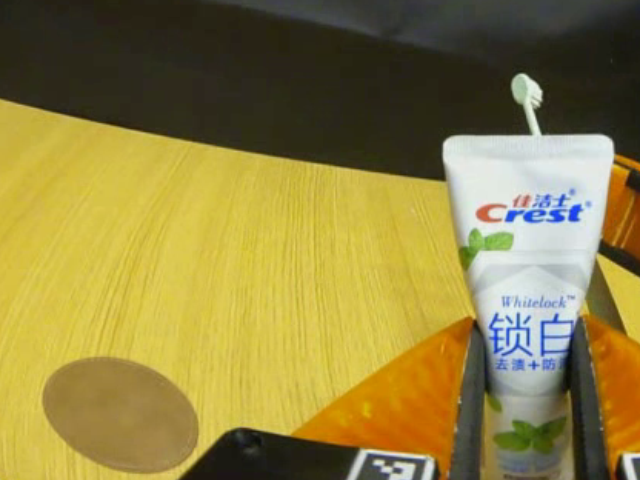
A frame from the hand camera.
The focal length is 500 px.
Which of these is closer to the viewer: pixel 462,314 or the white toothpaste tube seen at 528,285? the white toothpaste tube seen at 528,285
What's the camera depth reading for the wooden table seen at 200,285? 36.0 centimetres
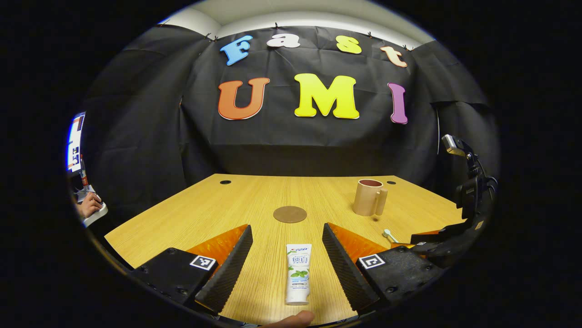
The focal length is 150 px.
Which of these is closer to the viewer: pixel 183,155 or the wooden desktop seen at 228,205? the wooden desktop seen at 228,205
What's the camera depth reading for the cup seen at 368,197? 32.7 centimetres
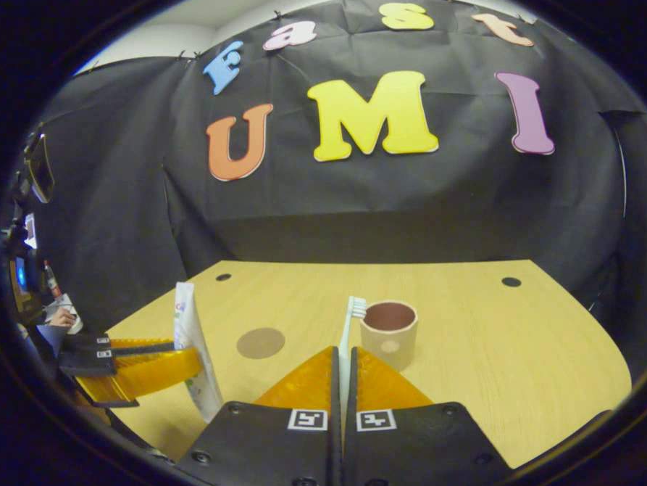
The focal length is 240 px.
Which of these is closer to the viewer: the beige cup seen at 388,332 or the coaster seen at 261,343? the beige cup
What's the camera depth reading for the white toothbrush seen at 345,352? 13.3 centimetres
